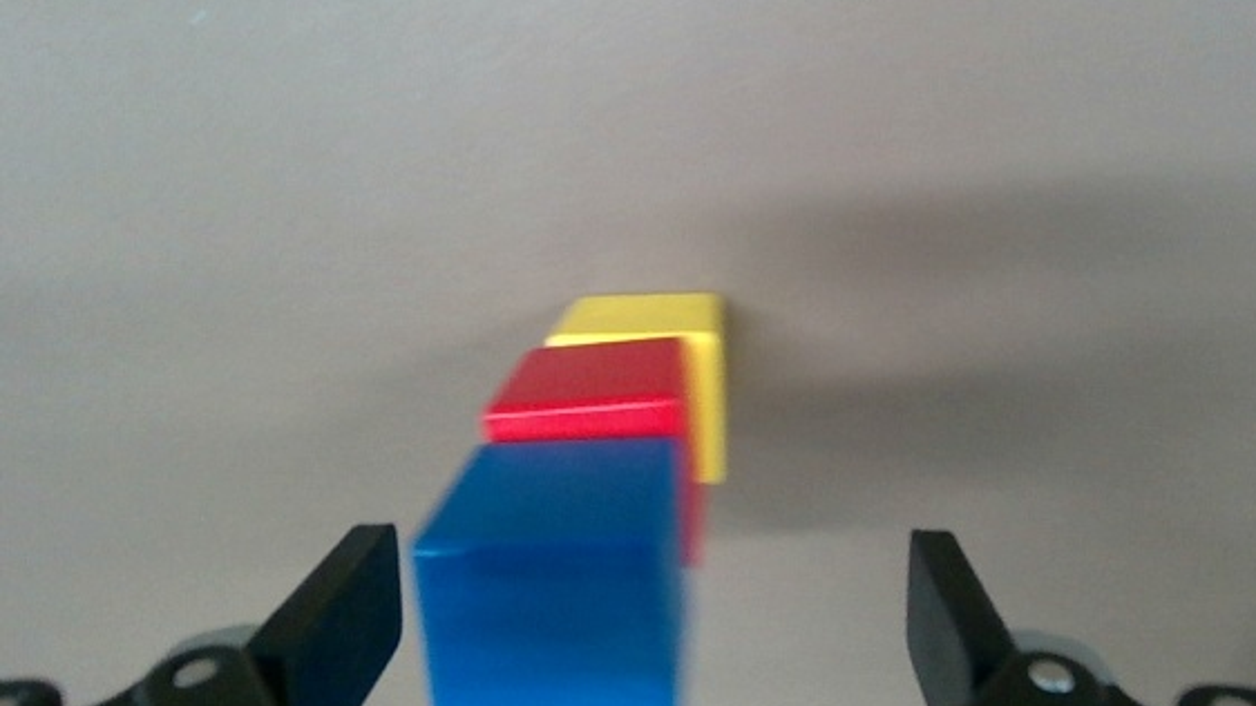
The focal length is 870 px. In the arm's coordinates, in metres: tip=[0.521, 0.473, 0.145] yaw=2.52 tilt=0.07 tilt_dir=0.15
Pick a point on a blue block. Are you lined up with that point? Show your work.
Blue block: pixel (548, 604)
Spot straight below the gripper: (665, 545)
Error right in the picture ≈ -0.022 m
Error up in the picture ≈ -0.009 m
Picture right, in the arm's axes = (cos(yaw), sin(yaw)) = (cos(2.52), sin(2.52)) = (-0.813, 0.582)
Picture up, in the arm's axes = (-sin(yaw), cos(yaw)) = (-0.582, -0.813)
Move = error right * picture right + error up * picture up = -0.022 * (-0.813, 0.582) + (-0.009) * (-0.582, -0.813) = (0.023, -0.005) m
Target = tip + move = (0.521, 0.473) + (0.023, -0.005) = (0.544, 0.468) m
Length of the move = sqrt(0.023^2 + (-0.005)^2) = 0.024 m
Lined up (within 0.02 m)? 0.024 >= 0.02, so no
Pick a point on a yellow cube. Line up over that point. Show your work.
Yellow cube: pixel (651, 327)
Spot straight below the gripper: (665, 545)
Error right in the picture ≈ -0.015 m
Error up in the picture ≈ 0.014 m
Picture right, in the arm's axes = (cos(yaw), sin(yaw)) = (cos(2.52), sin(2.52)) = (-0.813, 0.582)
Picture up, in the arm's axes = (-sin(yaw), cos(yaw)) = (-0.582, -0.813)
Move = error right * picture right + error up * picture up = -0.015 * (-0.813, 0.582) + 0.014 * (-0.582, -0.813) = (0.004, -0.020) m
Target = tip + move = (0.521, 0.473) + (0.004, -0.020) = (0.525, 0.453) m
Length of the move = sqrt(0.004^2 + (-0.020)^2) = 0.02040 m
Lined up before moving (within 0.02 m)? 0.02040 >= 0.02, so no
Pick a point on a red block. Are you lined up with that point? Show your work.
Red block: pixel (586, 398)
Spot straight below the gripper: (665, 545)
Error right in the picture ≈ -0.024 m
Error up in the picture ≈ 0.011 m
Picture right, in the arm's axes = (cos(yaw), sin(yaw)) = (cos(2.52), sin(2.52)) = (-0.813, 0.582)
Picture up, in the arm's axes = (-sin(yaw), cos(yaw)) = (-0.582, -0.813)
Move = error right * picture right + error up * picture up = -0.024 * (-0.813, 0.582) + 0.011 * (-0.582, -0.813) = (0.013, -0.023) m
Target = tip + move = (0.521, 0.473) + (0.013, -0.023) = (0.534, 0.450) m
Length of the move = sqrt(0.013^2 + (-0.023)^2) = 0.026 m
Lined up (within 0.02 m)? 0.026 >= 0.02, so no
